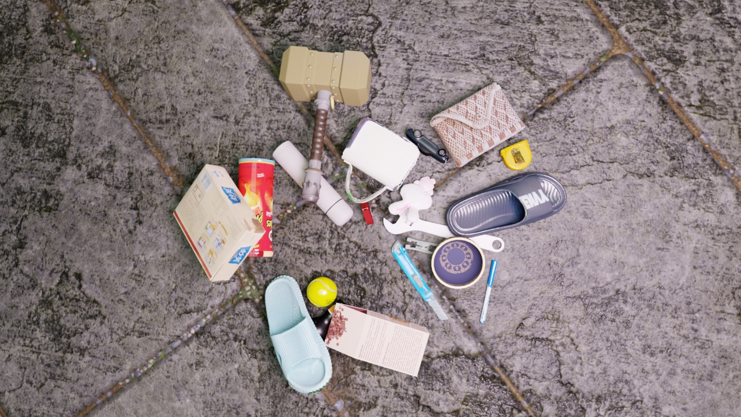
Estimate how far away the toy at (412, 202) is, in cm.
117.3
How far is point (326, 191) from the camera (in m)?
1.167
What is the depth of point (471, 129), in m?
1.130
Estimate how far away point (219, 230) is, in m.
1.118
